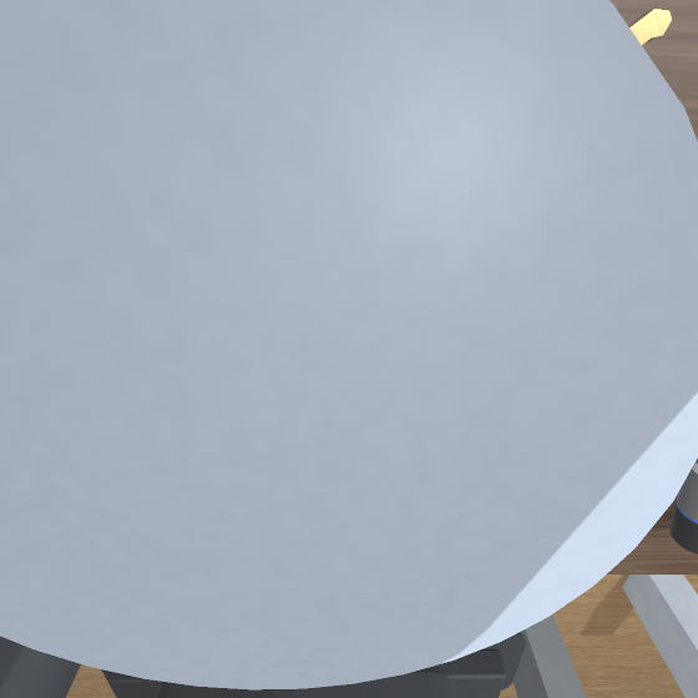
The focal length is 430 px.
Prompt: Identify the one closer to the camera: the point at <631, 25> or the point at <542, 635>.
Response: The point at <631, 25>.

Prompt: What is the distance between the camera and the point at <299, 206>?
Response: Roughly 1.0 centimeters.

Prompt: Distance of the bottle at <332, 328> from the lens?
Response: Roughly 1.1 centimeters.

